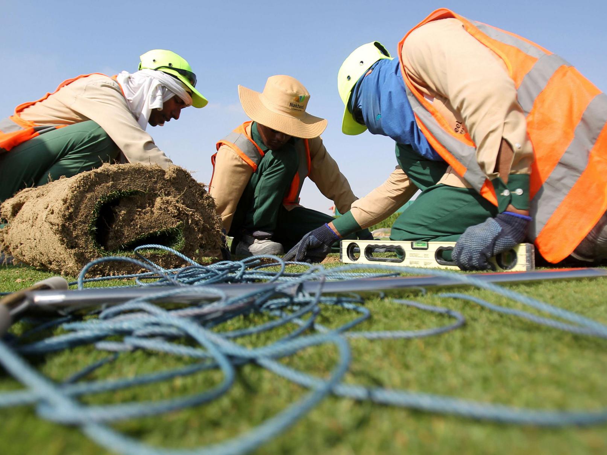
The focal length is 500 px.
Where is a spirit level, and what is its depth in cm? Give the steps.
Pixel: (428, 254)
Opposite edges: (340, 250), (534, 259)
Span in the image = √((534 - 340)² + (259 - 250)²) = 194 px
Actual span ≈ 60.3 cm
Depth = focal length · actual span / span in the image = 500 · 60.3 / 194 = 155.4 cm
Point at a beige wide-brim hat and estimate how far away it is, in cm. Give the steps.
Pixel: (282, 107)
Opposite edges: (239, 86), (324, 128)
Span in the image = √((324 - 239)² + (128 - 86)²) = 95 px
Actual span ≈ 36.9 cm
Depth = focal length · actual span / span in the image = 500 · 36.9 / 95 = 194.2 cm
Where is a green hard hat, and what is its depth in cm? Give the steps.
Pixel: (354, 75)
Opposite edges: (342, 132), (367, 43)
Span in the image = √((367 - 342)² + (132 - 43)²) = 92 px
Actual span ≈ 33.6 cm
Depth = focal length · actual span / span in the image = 500 · 33.6 / 92 = 182.6 cm
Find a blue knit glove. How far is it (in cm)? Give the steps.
Pixel: (489, 240)
Opposite edges: (453, 260), (529, 217)
Span in the image = √((529 - 453)² + (260 - 217)²) = 87 px
Actual span ≈ 23.3 cm
Depth = focal length · actual span / span in the image = 500 · 23.3 / 87 = 133.9 cm
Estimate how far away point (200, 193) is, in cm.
165.9
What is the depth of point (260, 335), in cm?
77.6
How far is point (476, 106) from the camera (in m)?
1.314
